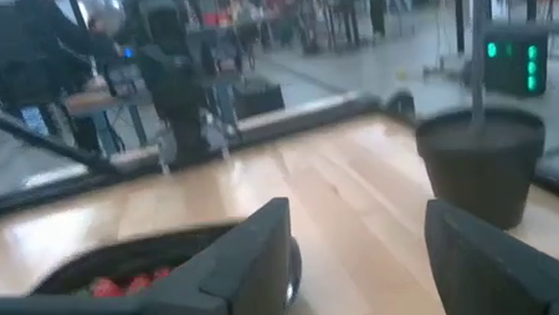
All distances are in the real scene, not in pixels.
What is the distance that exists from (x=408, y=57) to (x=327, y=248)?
12.816ft

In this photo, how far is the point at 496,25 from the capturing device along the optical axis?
2.763m

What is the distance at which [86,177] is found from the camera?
0.746 meters

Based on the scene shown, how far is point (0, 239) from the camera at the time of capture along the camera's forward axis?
0.622 metres

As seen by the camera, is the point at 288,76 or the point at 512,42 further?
the point at 288,76

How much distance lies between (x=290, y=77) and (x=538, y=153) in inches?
152.24

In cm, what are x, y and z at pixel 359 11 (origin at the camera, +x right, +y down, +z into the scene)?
(81.9, -147.5, 405.4)

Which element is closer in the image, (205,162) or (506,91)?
(205,162)

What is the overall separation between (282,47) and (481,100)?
13.066ft

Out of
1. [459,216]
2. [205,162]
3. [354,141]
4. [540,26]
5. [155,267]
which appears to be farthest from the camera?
[540,26]

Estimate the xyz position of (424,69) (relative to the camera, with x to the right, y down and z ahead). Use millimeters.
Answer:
(1342, -817, 3635)

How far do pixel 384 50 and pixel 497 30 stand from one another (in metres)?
1.646

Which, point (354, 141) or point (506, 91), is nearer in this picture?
point (354, 141)

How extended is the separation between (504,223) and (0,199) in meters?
0.782

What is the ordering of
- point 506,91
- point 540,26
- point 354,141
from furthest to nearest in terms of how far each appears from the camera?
point 506,91
point 540,26
point 354,141

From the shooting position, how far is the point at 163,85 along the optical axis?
56.6 cm

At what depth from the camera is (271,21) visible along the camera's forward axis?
409.6 centimetres

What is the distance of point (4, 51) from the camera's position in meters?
2.007

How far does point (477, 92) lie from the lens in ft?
1.199

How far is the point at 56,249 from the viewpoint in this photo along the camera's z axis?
55.1 cm

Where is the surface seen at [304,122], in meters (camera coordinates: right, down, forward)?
(0.052, -0.068, 0.793)

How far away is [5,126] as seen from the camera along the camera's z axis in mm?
706

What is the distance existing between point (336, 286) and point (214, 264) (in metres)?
0.306
